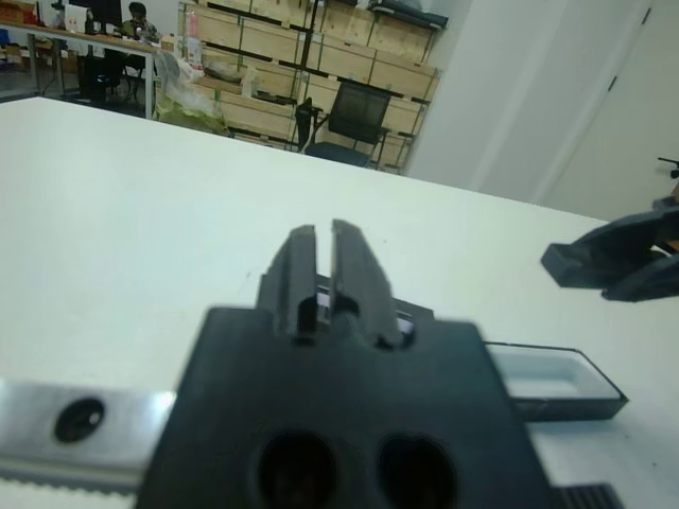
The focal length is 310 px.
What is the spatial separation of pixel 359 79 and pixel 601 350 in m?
2.578

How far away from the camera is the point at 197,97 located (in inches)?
81.95

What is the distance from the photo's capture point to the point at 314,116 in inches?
87.95

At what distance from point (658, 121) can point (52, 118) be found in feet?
10.220

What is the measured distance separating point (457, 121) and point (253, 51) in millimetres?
1629

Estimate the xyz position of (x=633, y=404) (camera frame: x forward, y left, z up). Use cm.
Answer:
(23.8, -24.7, -11.7)

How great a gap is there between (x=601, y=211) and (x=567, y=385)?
281.2 cm

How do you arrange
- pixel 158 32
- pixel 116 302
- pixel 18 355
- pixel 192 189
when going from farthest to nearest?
pixel 158 32 → pixel 192 189 → pixel 116 302 → pixel 18 355

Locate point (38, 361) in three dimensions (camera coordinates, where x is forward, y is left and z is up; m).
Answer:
(0.163, 0.149, -0.056)

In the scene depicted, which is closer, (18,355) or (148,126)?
(18,355)

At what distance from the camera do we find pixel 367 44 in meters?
2.434

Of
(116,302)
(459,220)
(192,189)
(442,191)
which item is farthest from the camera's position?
(442,191)

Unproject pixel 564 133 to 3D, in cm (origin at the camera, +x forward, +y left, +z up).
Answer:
(246.0, -193.5, 97.8)

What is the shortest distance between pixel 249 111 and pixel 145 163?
2255 millimetres

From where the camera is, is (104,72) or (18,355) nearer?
(18,355)

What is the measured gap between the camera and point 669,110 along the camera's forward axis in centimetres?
190.4

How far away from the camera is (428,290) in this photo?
31.7 centimetres

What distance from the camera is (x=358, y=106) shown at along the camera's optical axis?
2264 millimetres

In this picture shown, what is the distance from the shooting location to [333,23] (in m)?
2.326

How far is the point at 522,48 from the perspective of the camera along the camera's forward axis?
2.190 m

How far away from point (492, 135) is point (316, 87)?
1.435 metres

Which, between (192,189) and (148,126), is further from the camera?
(148,126)

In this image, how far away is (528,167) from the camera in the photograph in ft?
8.483
